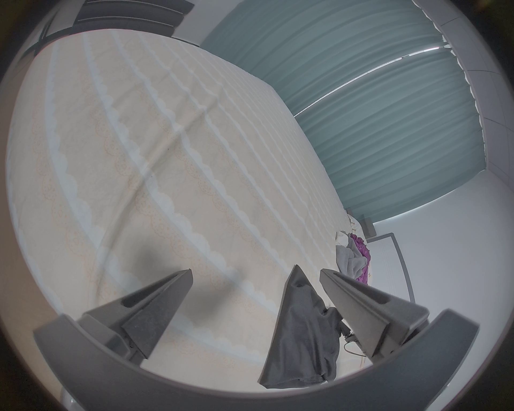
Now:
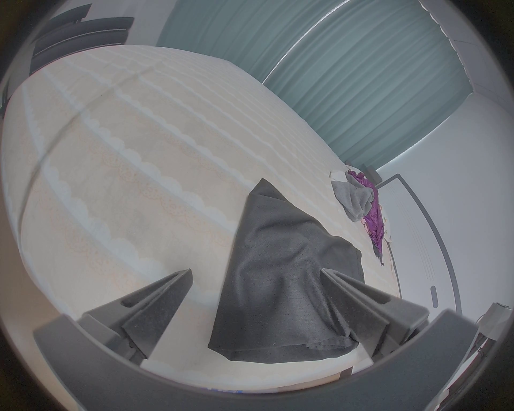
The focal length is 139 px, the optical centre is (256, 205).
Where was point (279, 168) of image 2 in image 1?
[306, 246]
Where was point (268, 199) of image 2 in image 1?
[301, 289]
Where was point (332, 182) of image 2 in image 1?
[337, 246]
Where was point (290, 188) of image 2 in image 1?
[310, 266]
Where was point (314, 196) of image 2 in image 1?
[322, 267]
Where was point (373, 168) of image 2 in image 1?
[370, 220]
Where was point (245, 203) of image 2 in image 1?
[286, 290]
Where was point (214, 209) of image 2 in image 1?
[270, 301]
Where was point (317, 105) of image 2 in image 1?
[338, 151]
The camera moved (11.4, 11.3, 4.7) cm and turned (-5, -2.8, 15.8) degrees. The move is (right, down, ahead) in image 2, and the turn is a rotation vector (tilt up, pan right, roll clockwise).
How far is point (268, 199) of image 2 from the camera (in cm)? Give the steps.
Match in image 1: (301, 289)
Lens distortion: too large to triangulate
Depth ≈ 18.6 cm
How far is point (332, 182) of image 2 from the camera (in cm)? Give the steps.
Match in image 1: (337, 246)
Lens distortion: too large to triangulate
Depth ≈ 47.6 cm
